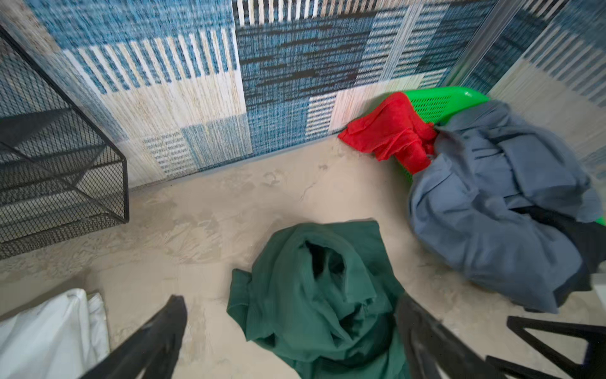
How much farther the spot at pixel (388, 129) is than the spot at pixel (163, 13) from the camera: 18.0 cm.
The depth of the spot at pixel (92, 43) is 26.5 cm.
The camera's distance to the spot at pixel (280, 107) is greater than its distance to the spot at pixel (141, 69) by 14.5 cm.
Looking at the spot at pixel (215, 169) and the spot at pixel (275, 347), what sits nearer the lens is the spot at pixel (275, 347).
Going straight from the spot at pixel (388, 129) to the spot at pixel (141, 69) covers 44.8 cm.
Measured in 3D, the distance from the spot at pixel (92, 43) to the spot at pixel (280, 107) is 29.5 cm.
